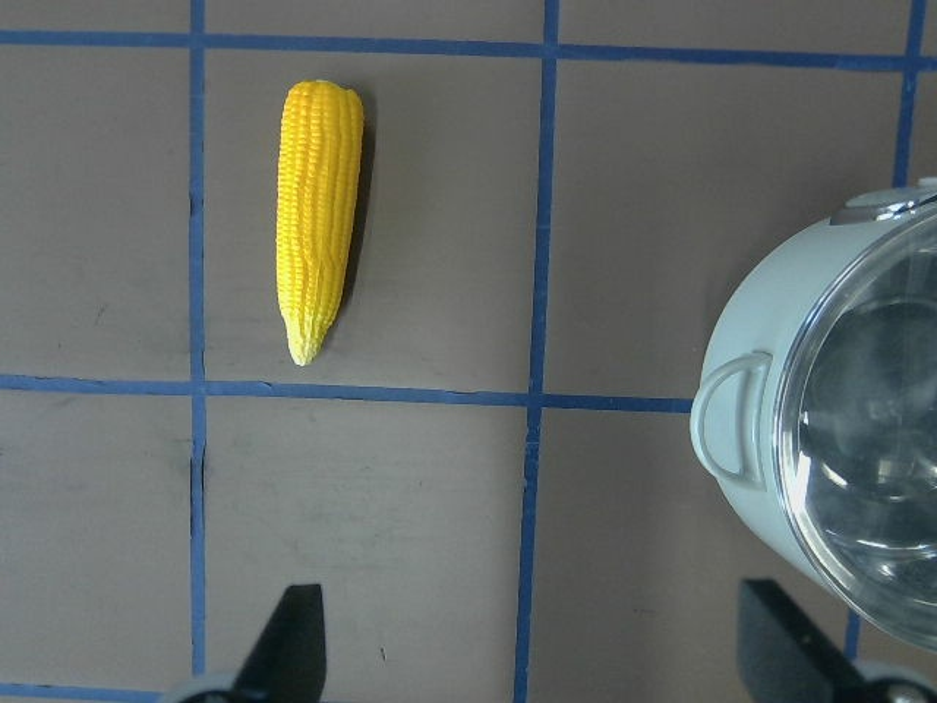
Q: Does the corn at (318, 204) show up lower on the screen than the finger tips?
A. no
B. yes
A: A.
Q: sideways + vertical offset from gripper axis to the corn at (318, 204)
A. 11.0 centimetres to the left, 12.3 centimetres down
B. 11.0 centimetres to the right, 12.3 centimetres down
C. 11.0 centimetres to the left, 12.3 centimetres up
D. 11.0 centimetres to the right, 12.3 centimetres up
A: C.
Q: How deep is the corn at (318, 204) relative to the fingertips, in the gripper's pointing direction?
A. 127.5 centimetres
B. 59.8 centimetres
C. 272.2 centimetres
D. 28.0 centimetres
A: D.
